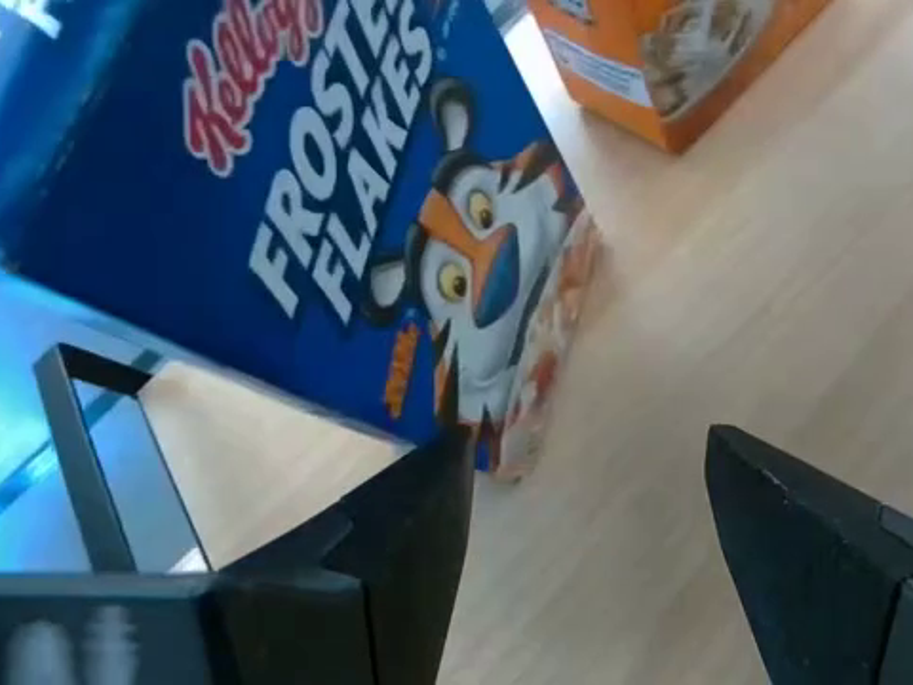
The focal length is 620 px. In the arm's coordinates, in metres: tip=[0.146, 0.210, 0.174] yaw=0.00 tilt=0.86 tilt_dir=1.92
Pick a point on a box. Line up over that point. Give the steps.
Box: at (261, 174)
Going straight down, the gripper lands at: (647, 497)
Gap right in the image: about -0.022 m
Gap up in the image: about 0.020 m
Image right, in the arm's axes = (cos(yaw), sin(yaw)) = (cos(0.00), sin(0.00)) = (1.000, 0.000)
Image up, in the arm's axes = (-sin(yaw), cos(yaw)) = (0.000, 1.000)
Move = gap right * image right + gap up * image up = -0.022 * (1.000, 0.000) + 0.020 * (0.000, 1.000) = (-0.022, 0.020) m
New position = tip + move = (0.146, 0.210) + (-0.022, 0.020) = (0.124, 0.230) m
Length of the move = sqrt((-0.022)^2 + 0.020^2) = 0.030 m
Lined up before moving (within 0.02 m)? 0.030 >= 0.02, so no
